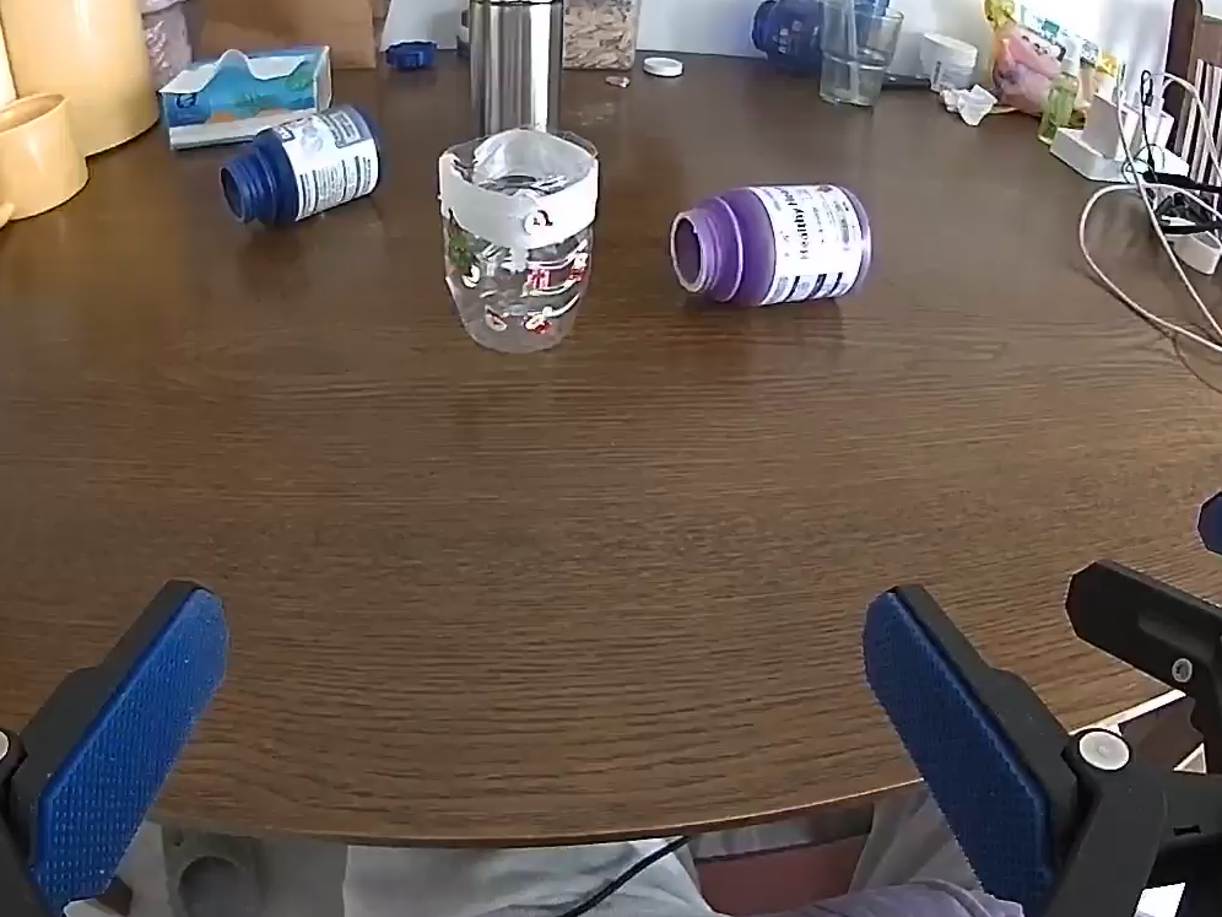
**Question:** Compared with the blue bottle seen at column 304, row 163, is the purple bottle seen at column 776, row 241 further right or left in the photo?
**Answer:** right

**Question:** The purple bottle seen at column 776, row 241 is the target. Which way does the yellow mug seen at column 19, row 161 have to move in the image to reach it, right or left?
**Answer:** right

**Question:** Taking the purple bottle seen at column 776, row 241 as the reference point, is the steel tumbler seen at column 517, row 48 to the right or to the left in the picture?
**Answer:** left

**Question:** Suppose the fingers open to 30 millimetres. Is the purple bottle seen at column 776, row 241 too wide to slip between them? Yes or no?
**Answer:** yes

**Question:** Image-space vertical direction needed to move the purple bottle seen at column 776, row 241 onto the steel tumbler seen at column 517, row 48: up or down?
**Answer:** up

